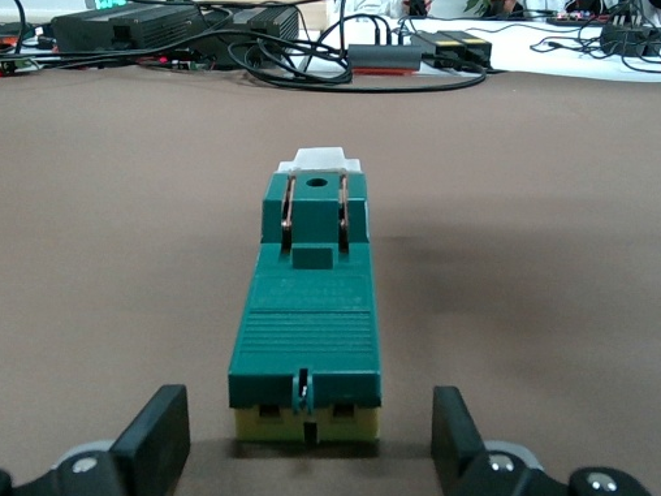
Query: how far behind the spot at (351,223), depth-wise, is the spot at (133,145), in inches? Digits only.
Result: 8
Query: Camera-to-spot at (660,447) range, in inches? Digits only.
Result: 6
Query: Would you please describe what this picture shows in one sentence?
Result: A green electrical switch with a white top and a yellowish base sits on a brown surface in front of a robot gripper, with black cables and electronic boxes in the background.
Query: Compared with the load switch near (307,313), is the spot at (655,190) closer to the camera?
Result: No.
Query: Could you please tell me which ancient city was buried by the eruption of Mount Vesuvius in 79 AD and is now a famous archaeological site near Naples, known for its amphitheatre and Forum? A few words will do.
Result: The Roman city of Pompeii
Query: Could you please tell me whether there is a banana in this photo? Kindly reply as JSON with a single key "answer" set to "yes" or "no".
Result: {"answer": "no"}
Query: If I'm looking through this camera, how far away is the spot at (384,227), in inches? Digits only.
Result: 11
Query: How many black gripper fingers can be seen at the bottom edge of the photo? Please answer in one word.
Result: Two
